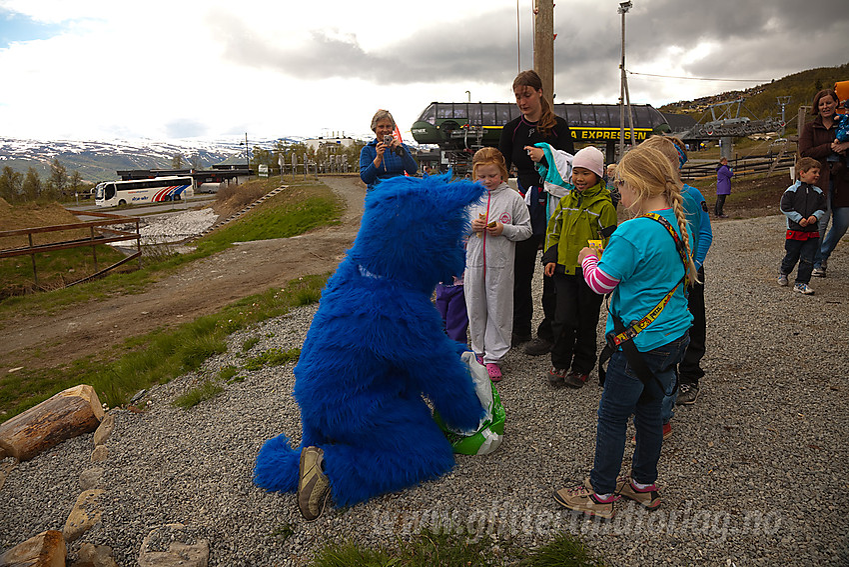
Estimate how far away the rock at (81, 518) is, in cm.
295.9
